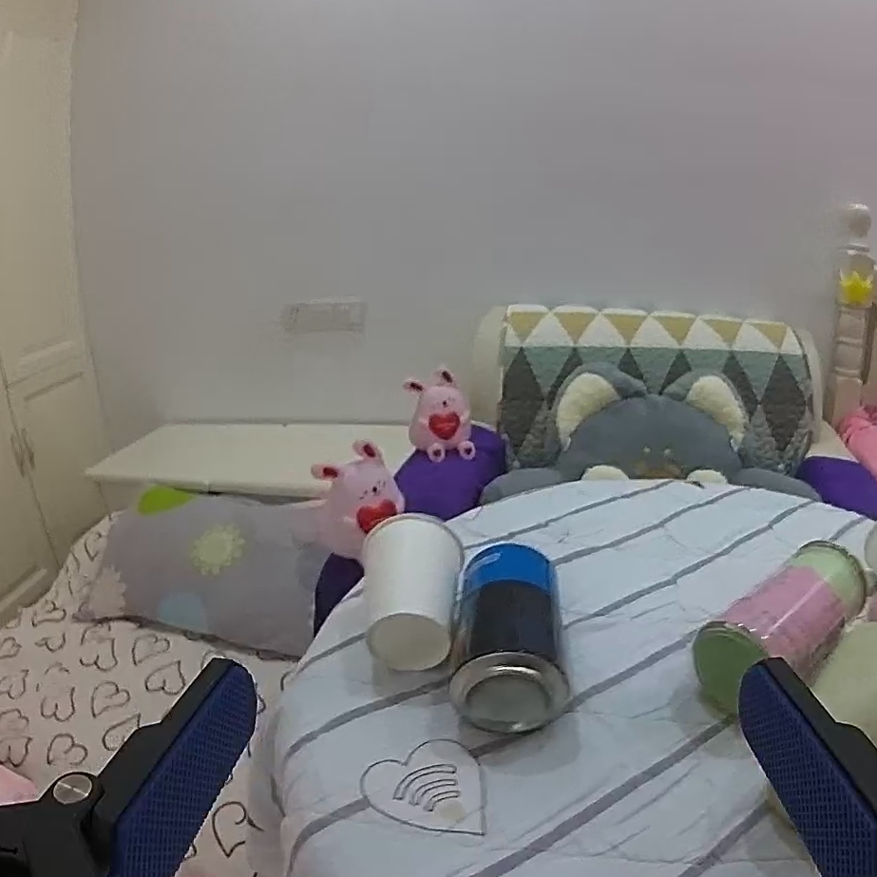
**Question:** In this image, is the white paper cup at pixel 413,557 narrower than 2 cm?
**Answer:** Nope.

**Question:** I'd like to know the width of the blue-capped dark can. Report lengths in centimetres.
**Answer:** Approximately 5.8 cm.

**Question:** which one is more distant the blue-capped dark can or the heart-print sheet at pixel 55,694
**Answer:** The heart-print sheet.

